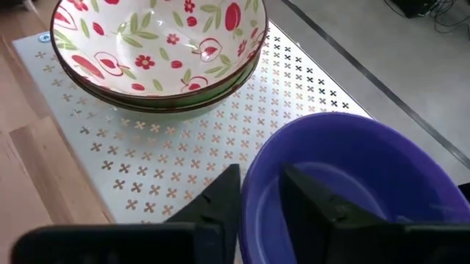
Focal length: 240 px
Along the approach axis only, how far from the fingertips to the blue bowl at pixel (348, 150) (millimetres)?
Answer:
45 mm
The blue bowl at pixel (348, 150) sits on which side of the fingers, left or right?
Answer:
right
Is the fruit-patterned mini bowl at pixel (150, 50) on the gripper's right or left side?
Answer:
left
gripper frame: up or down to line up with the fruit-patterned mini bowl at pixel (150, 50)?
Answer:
up
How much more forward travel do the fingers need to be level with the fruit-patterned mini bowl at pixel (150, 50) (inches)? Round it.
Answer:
4 in
